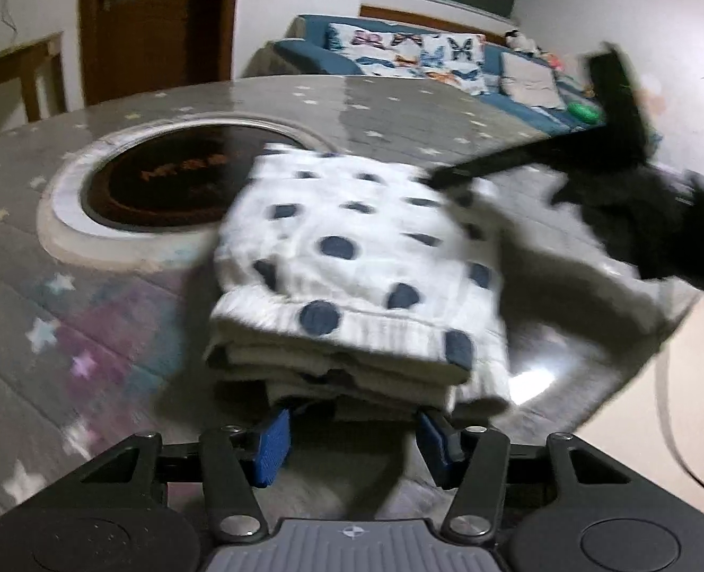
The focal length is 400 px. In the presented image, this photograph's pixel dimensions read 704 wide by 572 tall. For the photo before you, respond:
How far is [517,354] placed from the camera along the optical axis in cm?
21.7

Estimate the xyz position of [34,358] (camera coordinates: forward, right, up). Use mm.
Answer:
(162, -174, -36)

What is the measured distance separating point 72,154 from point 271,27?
2059mm

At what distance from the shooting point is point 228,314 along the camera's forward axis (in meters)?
0.135

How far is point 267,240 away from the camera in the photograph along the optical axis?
17.5 cm

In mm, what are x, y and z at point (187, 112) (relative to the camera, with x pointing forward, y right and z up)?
(452, -214, 231)

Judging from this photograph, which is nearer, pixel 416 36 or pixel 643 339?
pixel 643 339

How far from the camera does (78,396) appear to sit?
0.153 metres

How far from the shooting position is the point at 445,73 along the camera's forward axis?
2.240 meters

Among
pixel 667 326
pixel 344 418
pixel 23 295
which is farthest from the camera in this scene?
pixel 667 326

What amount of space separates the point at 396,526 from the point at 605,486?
45 millimetres

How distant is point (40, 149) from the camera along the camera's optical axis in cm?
36.0

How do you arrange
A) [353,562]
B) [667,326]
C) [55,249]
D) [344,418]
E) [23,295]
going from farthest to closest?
1. [667,326]
2. [55,249]
3. [23,295]
4. [344,418]
5. [353,562]

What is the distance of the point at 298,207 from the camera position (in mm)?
205

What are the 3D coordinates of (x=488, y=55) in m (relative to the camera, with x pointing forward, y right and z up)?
(2.446, 0.995, 1.724)

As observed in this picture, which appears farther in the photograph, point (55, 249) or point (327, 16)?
point (327, 16)

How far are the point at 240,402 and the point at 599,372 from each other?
217mm

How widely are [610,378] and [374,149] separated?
319 mm

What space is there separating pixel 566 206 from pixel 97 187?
0.484 metres

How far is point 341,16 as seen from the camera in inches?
79.75

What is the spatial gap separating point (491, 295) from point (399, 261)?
0.160ft

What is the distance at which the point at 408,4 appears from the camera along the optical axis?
2.467m

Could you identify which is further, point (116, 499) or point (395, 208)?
point (395, 208)
